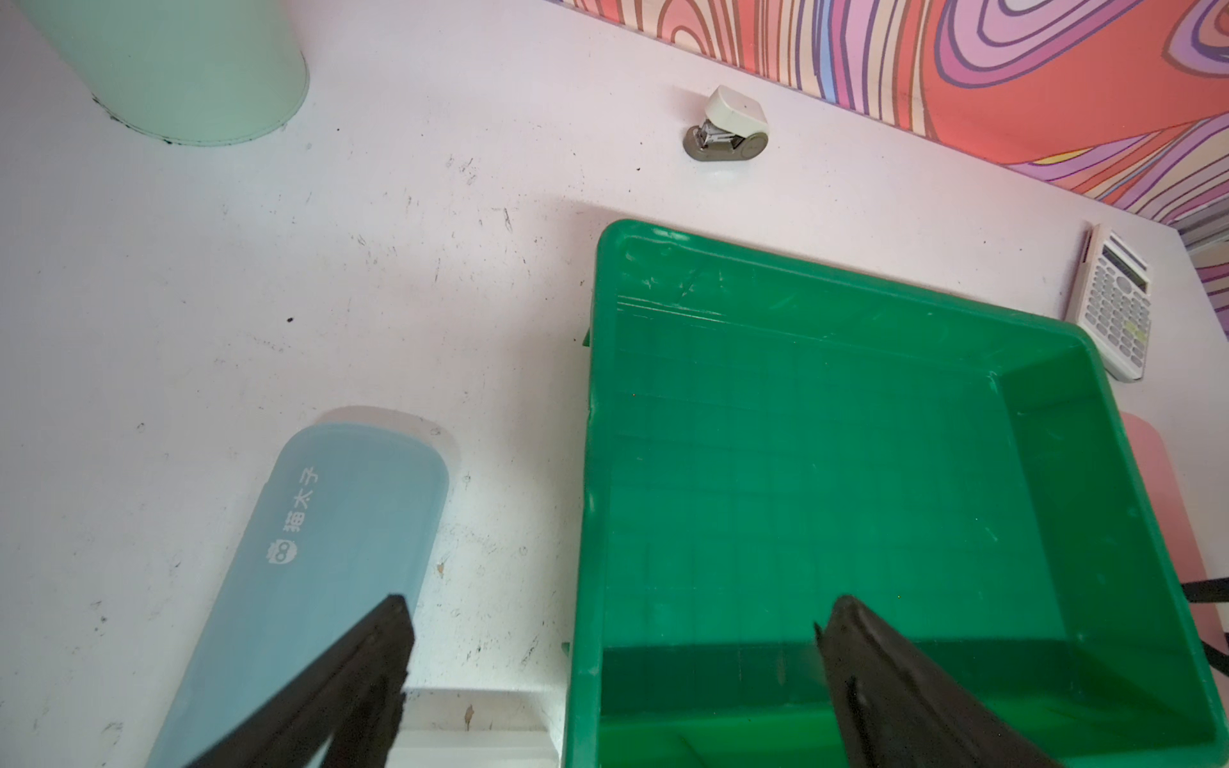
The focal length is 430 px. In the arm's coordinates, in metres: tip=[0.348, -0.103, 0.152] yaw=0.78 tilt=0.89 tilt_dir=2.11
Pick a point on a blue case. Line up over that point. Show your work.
Blue case: pixel (339, 537)
Where the gripper would land: (540, 587)
Gap right in the picture ≈ -0.092 m
Gap up in the picture ≈ 0.022 m
Picture right, in the arm's axes = (cos(yaw), sin(yaw)) = (cos(0.78), sin(0.78)) = (0.711, 0.703)
Picture up, in the arm's axes = (-sin(yaw), cos(yaw)) = (-0.703, 0.711)
Move = gap right × picture right + gap up × picture up = -0.092 × (0.711, 0.703) + 0.022 × (-0.703, 0.711) = (-0.081, -0.049) m
Target = tip + move = (0.348, -0.103) + (-0.081, -0.049) = (0.267, -0.152) m
Length of the move = √((-0.081)² + (-0.049)²) = 0.095 m
Lined up to begin with (within 0.02 m)? 0.095 ≥ 0.02, so no
